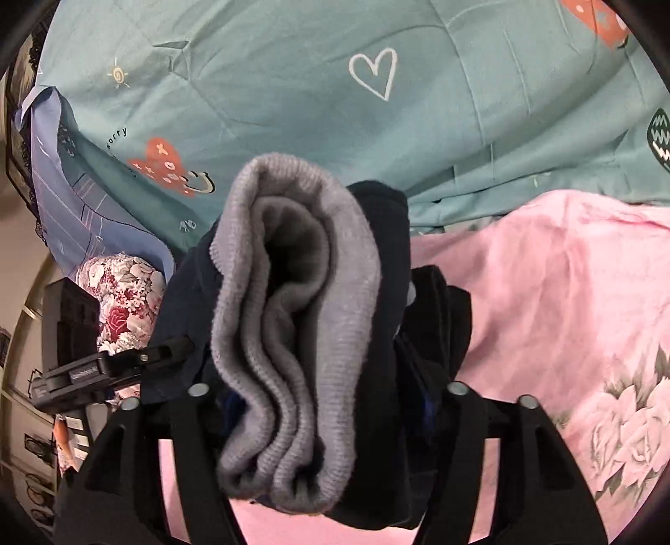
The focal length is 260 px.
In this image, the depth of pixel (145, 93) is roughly 19.1 cm.
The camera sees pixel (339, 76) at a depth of 17.2 cm.
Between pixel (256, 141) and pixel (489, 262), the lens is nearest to pixel (489, 262).
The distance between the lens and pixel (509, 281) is 17.9 cm.
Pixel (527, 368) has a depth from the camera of 15.0 cm.
